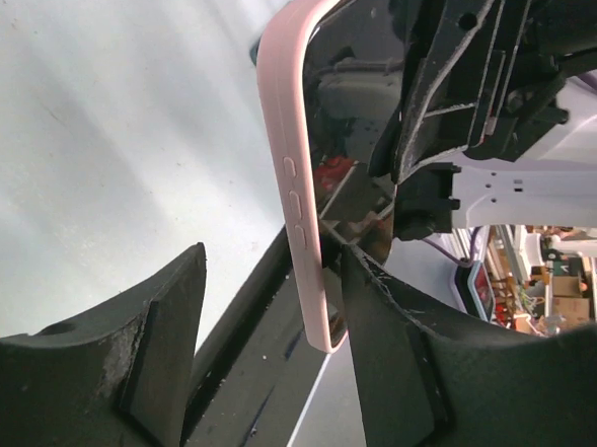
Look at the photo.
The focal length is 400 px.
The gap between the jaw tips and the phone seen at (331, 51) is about 7.5 cm.
